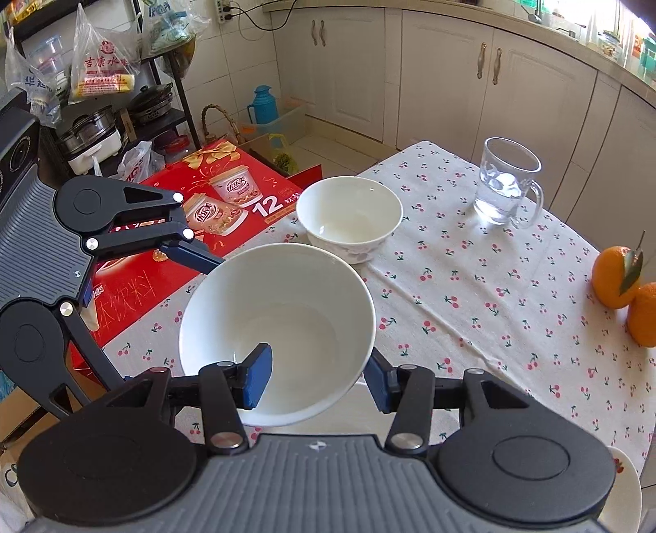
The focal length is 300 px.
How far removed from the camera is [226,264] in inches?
6.61

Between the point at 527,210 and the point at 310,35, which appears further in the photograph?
the point at 310,35

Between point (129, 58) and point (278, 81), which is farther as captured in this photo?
point (278, 81)

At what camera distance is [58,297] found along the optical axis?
10.7cm

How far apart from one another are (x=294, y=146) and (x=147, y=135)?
32.37 inches

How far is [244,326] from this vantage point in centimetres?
17.8

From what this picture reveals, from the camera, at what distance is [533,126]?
74.4cm

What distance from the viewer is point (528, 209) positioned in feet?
1.219

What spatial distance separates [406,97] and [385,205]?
1057mm

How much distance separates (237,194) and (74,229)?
0.363 metres

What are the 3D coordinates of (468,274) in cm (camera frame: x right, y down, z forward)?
(16.8, -0.8, 31.1)

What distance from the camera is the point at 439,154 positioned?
46.4 centimetres

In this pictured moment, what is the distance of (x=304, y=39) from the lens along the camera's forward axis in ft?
3.952

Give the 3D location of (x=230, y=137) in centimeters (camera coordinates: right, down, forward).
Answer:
(-39.7, -65.7, 124.7)

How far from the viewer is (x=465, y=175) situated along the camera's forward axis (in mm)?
421

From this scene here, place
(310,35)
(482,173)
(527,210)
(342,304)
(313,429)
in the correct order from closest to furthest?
(342,304), (313,429), (482,173), (527,210), (310,35)

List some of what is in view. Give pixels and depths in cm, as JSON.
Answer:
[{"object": "red carton", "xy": [147, 276], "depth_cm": 37.8}, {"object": "large white bowl", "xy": [279, 324], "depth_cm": 17.8}]

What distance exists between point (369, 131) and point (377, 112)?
0.418 feet
